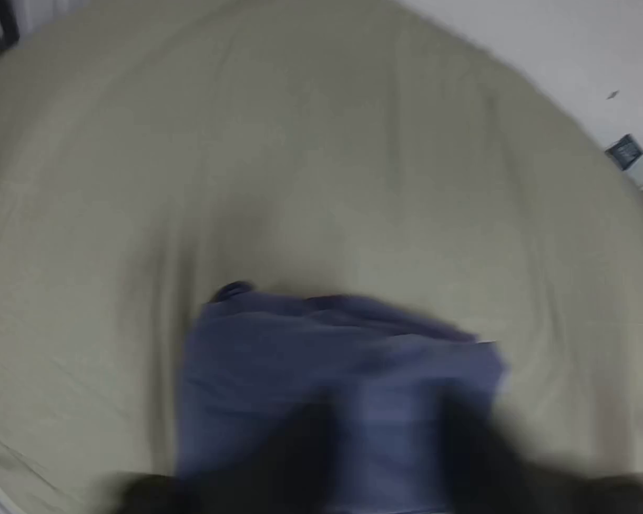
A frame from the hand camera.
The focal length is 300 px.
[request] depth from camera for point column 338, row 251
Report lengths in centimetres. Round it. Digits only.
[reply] 25
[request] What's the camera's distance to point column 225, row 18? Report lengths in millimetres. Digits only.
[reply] 328
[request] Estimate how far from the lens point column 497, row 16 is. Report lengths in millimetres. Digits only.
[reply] 612
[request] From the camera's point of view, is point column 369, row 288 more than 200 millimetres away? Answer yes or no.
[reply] Yes.
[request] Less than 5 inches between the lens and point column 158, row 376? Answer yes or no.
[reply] No.
